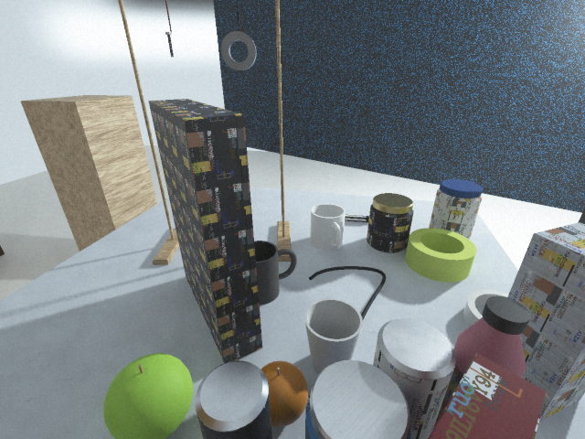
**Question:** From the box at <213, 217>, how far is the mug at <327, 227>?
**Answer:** 13.5 in.

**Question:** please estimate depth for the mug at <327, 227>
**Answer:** 23.7 in.

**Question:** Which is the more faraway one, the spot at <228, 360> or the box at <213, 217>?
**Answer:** The spot at <228, 360>.

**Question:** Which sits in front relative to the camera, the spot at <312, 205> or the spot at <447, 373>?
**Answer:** The spot at <447, 373>.

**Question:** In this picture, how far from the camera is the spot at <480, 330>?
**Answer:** 9.9 in.

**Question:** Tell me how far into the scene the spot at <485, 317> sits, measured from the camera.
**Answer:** 9.6 in.

